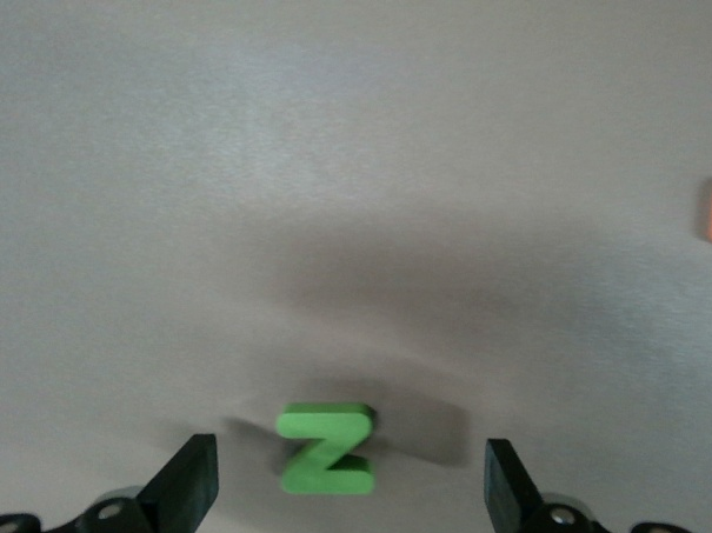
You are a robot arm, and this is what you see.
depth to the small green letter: 15.4 centimeters
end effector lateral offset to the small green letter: left by 0.9 centimeters
